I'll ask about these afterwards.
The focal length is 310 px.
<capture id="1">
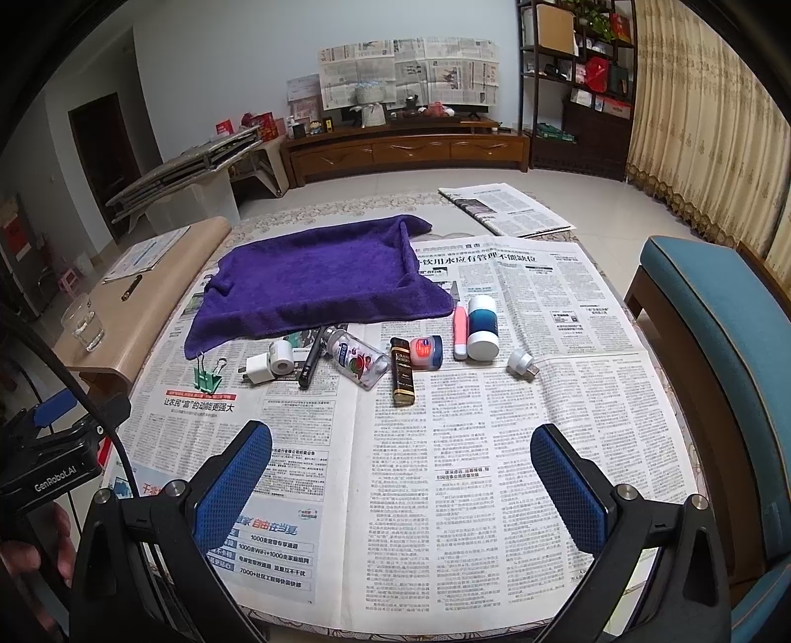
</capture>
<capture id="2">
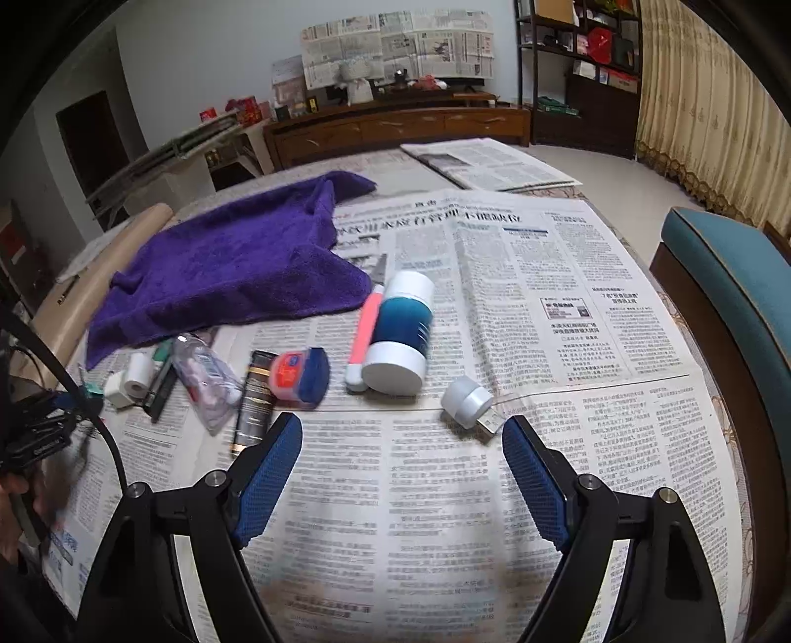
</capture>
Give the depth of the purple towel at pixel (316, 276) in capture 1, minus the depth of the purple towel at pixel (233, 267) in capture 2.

17.2 centimetres

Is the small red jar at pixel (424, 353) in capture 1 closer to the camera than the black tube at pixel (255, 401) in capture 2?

no

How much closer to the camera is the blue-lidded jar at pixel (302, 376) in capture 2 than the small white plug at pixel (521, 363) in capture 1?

13.5 centimetres

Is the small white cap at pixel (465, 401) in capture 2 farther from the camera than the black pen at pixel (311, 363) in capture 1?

no

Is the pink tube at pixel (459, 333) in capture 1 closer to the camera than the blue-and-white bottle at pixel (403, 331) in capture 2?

no

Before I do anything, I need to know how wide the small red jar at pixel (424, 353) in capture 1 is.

about 3.6 centimetres

